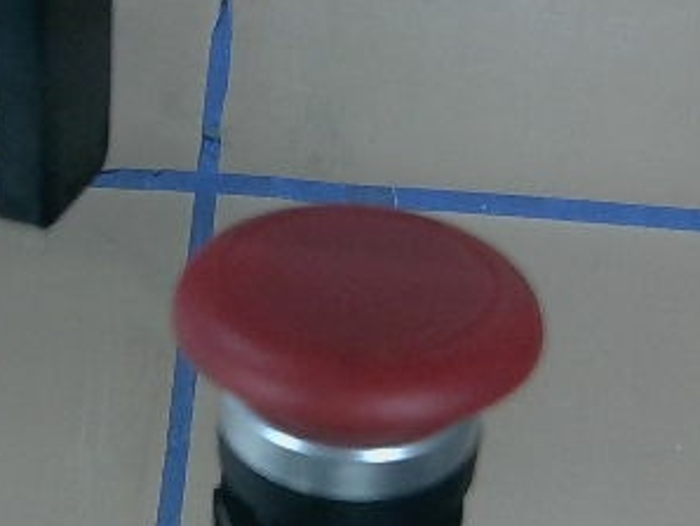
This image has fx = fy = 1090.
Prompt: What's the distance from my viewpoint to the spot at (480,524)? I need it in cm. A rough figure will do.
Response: 45 cm.

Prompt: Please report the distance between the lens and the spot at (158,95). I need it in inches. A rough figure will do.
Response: 20 in.

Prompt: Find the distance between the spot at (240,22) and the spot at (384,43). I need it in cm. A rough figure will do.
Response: 7 cm.

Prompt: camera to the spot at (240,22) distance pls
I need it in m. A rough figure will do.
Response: 0.51 m.

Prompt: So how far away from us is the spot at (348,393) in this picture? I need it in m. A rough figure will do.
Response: 0.10 m.

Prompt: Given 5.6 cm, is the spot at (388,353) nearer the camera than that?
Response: No.

